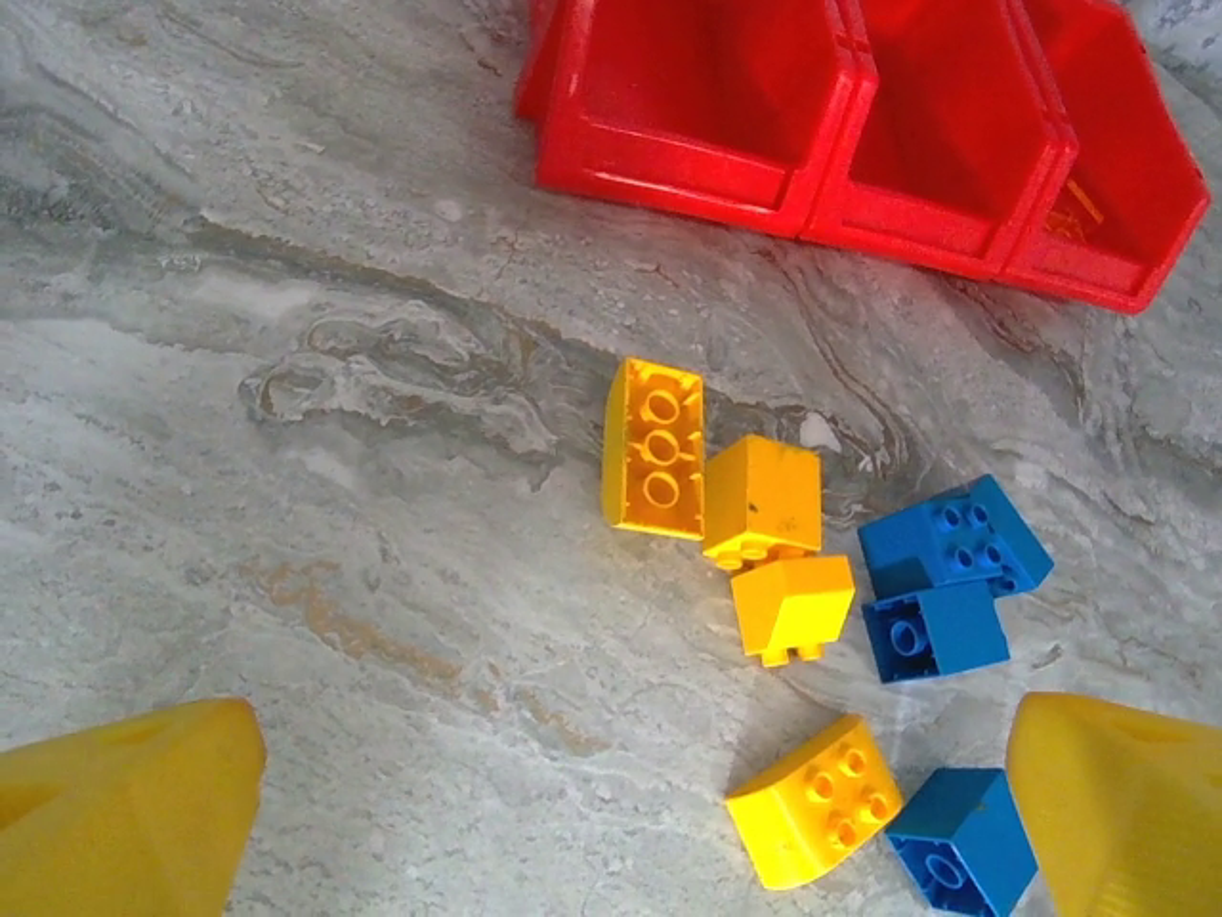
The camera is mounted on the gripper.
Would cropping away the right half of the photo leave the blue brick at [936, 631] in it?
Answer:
no
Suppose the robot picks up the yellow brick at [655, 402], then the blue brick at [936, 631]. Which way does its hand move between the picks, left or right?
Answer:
right
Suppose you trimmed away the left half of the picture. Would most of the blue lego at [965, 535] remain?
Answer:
yes
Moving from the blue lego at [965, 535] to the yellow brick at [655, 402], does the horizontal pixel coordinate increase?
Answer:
no
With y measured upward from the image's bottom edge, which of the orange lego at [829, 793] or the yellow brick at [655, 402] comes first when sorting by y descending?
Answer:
the yellow brick
